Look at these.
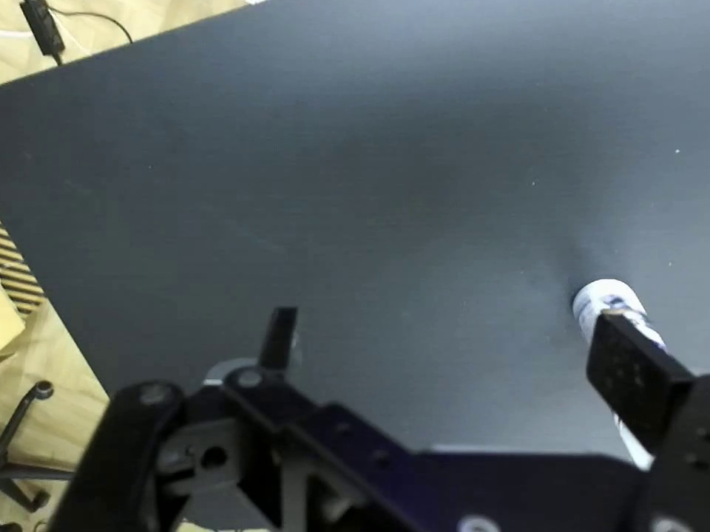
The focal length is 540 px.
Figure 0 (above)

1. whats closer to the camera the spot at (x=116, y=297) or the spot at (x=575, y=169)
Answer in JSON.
{"answer": "spot at (x=575, y=169)"}
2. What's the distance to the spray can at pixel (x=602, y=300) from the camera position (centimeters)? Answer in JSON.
{"answer_cm": 51.5}
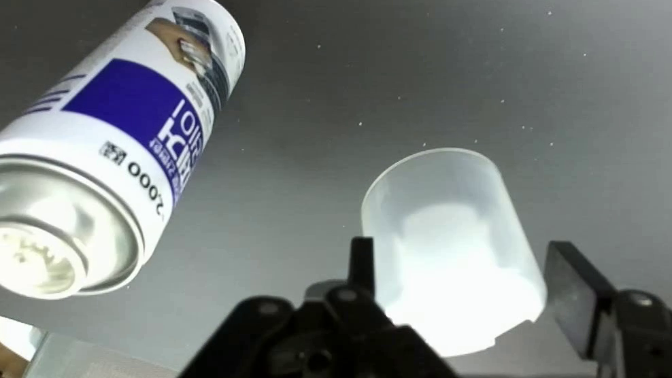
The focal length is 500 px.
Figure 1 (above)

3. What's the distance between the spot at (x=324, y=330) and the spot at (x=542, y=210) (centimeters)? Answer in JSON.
{"answer_cm": 29.8}
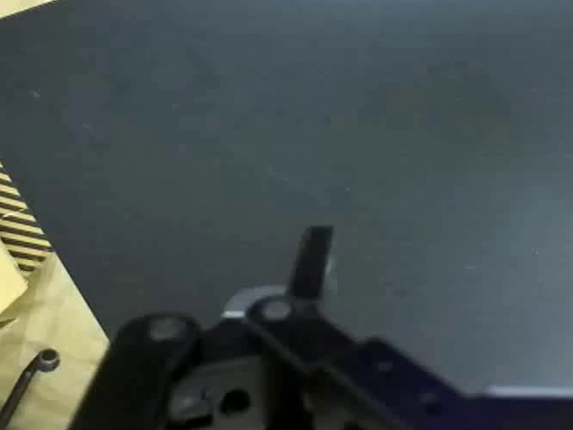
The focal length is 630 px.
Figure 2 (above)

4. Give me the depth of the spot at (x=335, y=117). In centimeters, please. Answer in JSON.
{"answer_cm": 55.8}
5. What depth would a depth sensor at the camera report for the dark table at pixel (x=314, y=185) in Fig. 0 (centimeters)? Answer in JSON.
{"answer_cm": 54.6}
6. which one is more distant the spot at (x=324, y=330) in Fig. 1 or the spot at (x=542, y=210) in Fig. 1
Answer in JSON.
{"answer": "spot at (x=542, y=210) in Fig. 1"}
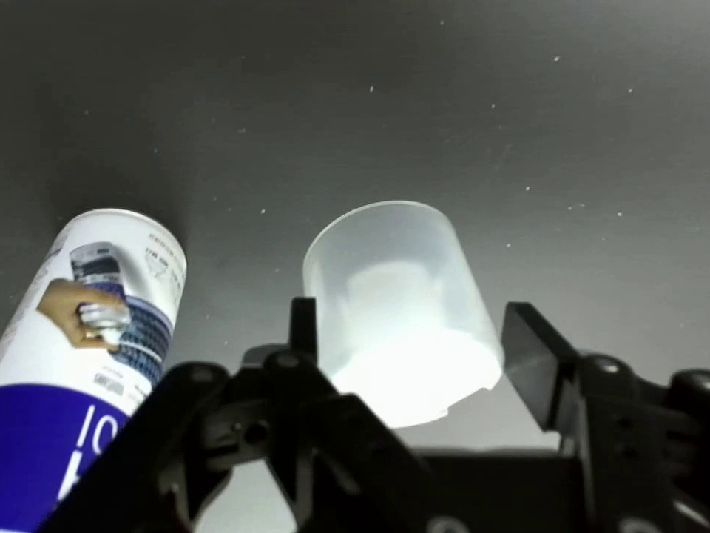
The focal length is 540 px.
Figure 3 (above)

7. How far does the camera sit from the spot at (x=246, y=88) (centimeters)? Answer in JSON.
{"answer_cm": 20.9}
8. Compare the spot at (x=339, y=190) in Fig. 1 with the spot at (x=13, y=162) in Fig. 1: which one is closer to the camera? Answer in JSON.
{"answer": "spot at (x=13, y=162) in Fig. 1"}
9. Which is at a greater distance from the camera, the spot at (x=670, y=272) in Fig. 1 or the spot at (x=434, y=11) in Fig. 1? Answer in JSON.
{"answer": "spot at (x=670, y=272) in Fig. 1"}
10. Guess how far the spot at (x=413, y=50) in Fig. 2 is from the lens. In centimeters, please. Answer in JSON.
{"answer_cm": 50.7}
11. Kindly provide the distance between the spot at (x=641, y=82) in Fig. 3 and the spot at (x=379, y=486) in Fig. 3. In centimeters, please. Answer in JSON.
{"answer_cm": 21.2}
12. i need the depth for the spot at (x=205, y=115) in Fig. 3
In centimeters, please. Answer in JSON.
{"answer_cm": 21.4}
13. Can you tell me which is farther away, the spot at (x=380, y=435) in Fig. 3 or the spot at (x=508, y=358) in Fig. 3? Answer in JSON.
{"answer": "spot at (x=508, y=358) in Fig. 3"}
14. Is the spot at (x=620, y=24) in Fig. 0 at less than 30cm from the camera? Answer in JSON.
{"answer": false}
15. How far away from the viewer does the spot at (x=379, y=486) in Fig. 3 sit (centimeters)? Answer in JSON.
{"answer_cm": 7.8}
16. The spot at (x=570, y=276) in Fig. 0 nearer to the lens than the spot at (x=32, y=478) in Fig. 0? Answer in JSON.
{"answer": true}
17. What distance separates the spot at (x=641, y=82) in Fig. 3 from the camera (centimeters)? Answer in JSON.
{"answer_cm": 22.6}
